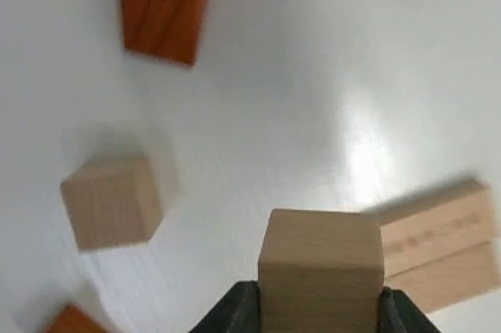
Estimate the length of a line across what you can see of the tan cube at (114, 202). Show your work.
Real size: about 3.5 cm
Edges: (68, 210), (157, 196)
Size in pixels = sqrt((157 - 68)^2 + (210 - 196)^2) = 90 px
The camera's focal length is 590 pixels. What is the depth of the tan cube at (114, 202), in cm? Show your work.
Distance = focal length * real size / size in pixels = 590 * 3.5 / 90 = 22.9 cm
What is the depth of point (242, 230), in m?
0.269
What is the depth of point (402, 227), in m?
0.260
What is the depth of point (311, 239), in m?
0.148
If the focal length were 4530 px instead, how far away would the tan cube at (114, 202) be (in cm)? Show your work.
Distance = focal length * real size / size in pixels = 4530 * 3.5 / 90 = 176.2 cm
